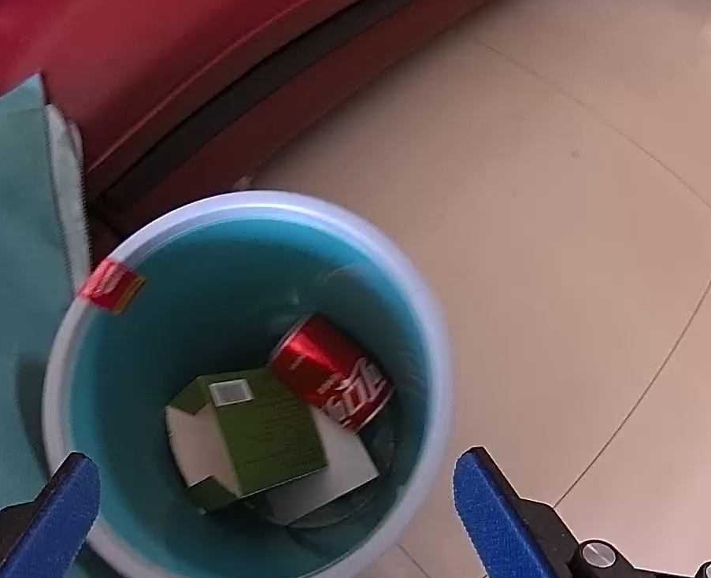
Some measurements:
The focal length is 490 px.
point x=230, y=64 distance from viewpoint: 49.5cm
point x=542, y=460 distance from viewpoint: 59.4cm
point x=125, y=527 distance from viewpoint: 22.7cm
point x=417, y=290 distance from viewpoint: 24.8cm
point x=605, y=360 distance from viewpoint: 63.7cm
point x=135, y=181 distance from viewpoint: 52.4cm
